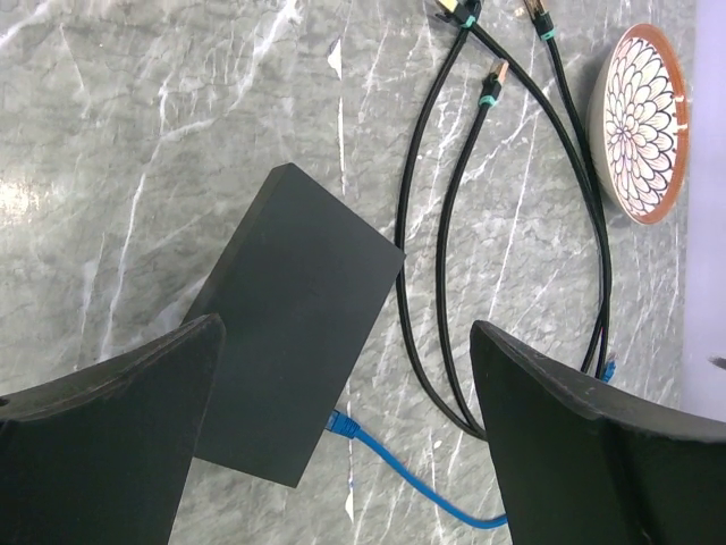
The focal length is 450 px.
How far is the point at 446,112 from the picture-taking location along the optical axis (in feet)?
1.13

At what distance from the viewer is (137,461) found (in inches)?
3.77

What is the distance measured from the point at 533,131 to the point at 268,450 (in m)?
0.35

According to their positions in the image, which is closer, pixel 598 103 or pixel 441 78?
pixel 441 78

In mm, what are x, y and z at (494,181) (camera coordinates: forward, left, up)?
(380, -114, 81)

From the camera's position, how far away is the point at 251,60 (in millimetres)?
252

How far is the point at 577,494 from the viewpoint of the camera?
74 mm

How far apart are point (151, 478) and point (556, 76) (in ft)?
1.53

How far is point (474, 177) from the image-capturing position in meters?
0.37

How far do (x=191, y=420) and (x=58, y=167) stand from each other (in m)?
0.15

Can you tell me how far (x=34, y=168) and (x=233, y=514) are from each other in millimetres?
213

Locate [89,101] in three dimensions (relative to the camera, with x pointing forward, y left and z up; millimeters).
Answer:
(208, 129, 82)

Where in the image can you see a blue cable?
(396, 466)

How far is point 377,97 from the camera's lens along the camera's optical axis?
30.4 centimetres

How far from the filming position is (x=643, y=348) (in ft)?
1.89

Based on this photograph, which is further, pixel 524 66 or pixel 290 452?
pixel 524 66

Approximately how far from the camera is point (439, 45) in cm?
33.5
